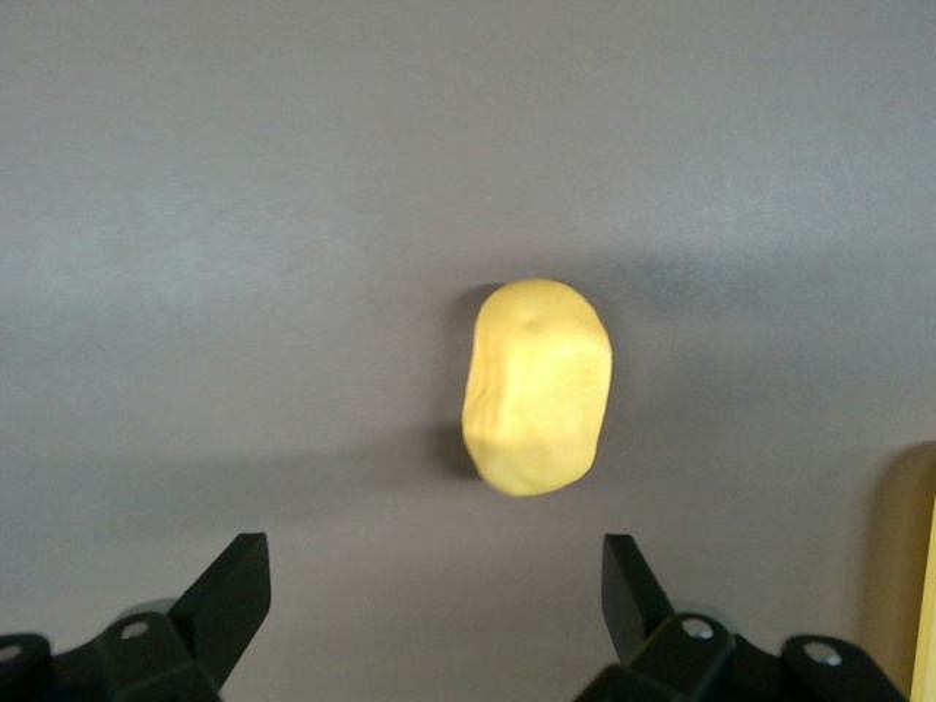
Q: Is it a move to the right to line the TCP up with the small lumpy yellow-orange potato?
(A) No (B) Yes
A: (B)
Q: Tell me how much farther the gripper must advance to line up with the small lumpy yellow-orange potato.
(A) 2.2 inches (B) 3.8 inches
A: (A)
